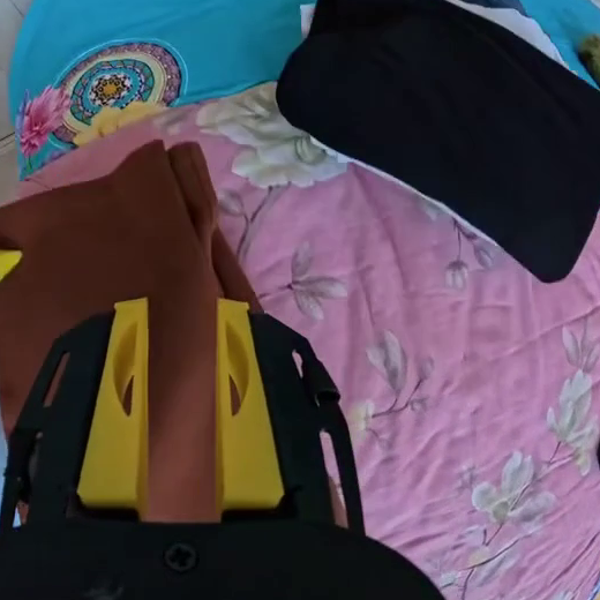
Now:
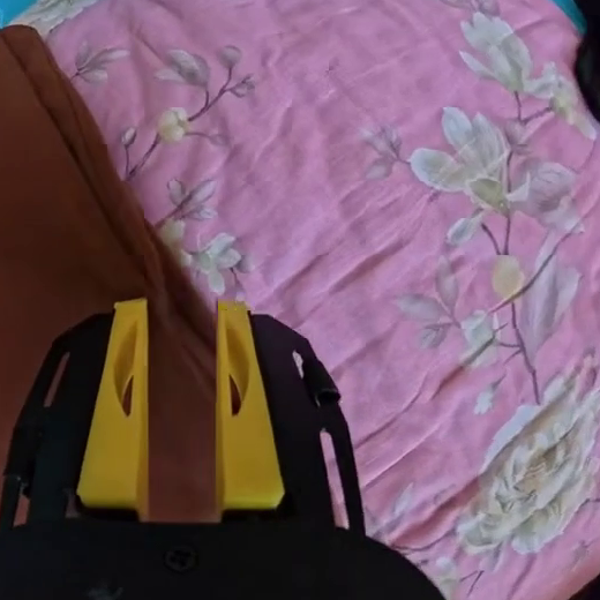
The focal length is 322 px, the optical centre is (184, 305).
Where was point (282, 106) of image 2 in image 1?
[433, 433]
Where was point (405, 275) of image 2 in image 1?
[430, 549]
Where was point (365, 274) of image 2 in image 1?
[411, 546]
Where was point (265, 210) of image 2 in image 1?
[384, 502]
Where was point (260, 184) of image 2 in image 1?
[391, 485]
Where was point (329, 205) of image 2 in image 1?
[418, 507]
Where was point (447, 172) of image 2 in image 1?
[488, 498]
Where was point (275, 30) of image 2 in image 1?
[464, 354]
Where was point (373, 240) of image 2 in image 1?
[426, 530]
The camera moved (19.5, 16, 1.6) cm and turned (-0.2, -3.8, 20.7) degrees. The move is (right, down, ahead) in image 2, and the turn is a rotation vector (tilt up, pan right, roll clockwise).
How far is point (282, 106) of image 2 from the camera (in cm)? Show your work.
Match in image 1: (433, 433)
Lens distortion: too large to triangulate
Depth by eye ≈ 19.1 cm
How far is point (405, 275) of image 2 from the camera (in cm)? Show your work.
Match in image 1: (430, 549)
Lens distortion: too large to triangulate
Depth by eye ≈ 17.7 cm
